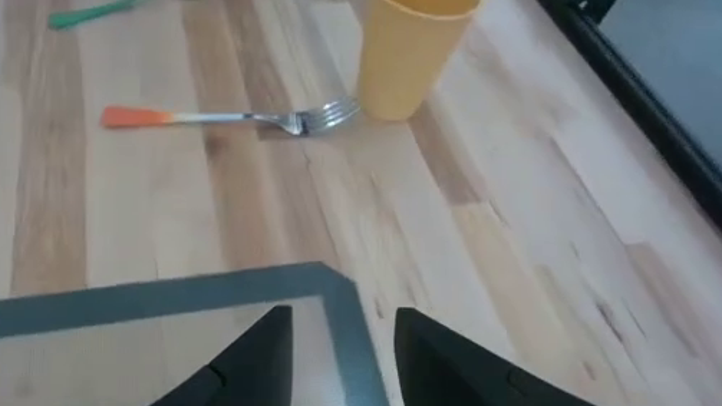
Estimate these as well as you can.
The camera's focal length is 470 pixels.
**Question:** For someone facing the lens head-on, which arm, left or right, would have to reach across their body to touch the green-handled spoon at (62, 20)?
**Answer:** left

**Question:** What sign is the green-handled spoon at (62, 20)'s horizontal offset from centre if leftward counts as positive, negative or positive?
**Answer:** positive

